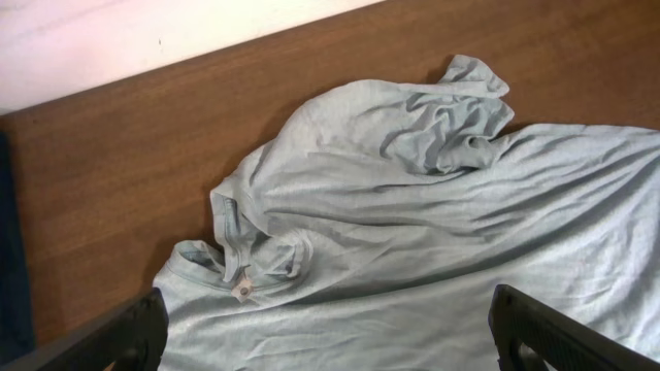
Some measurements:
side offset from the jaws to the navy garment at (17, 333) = 254 mm left
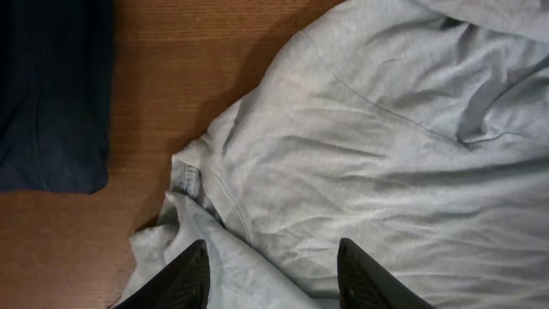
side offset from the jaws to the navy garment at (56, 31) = 139 mm left
